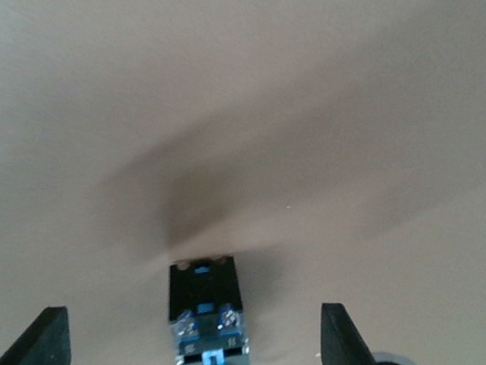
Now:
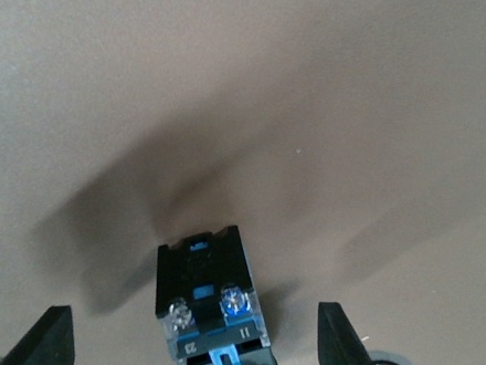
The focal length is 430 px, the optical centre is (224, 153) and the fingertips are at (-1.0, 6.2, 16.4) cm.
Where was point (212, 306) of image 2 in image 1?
[211, 319]
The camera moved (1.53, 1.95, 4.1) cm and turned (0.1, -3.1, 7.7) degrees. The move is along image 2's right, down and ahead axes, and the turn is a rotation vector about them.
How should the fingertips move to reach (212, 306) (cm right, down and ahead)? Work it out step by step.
In image 1: (211, 319)
Lens distortion: small
With the camera's turn undone = (211, 319) rotated by (-0.1, 3.1, -7.7) degrees = (257, 319)
Disparity in x = 257 − 212 = 45 px
Pixels from centre = 257 − 224 = 33 px
Depth = (focal length × move right − pixels from centre × move ahead) ÷ disparity = (430 × 1.53 − 33 × 4.1) ÷ 45 = (657.9 − 135.3) ÷ 45 = 522.6 ÷ 45 = 11.6 cm
Right of the camera = (x − centre x) × depth ÷ focal length = (212 − 224) × 11.6 ÷ 430 = -0.3 cm
Down from the camera = (y − centre y) × depth ÷ focal length = (306 − 153) × 11.6 ÷ 430 = 4.1 cm
Offset = (right, down, depth) − fingertips = (-0.3, 4.1, 11.6) − (-1.0, 6.2, 16.4) = (0.7, -2.1, -4.8) cm
Is that point where the fingertips would close? no
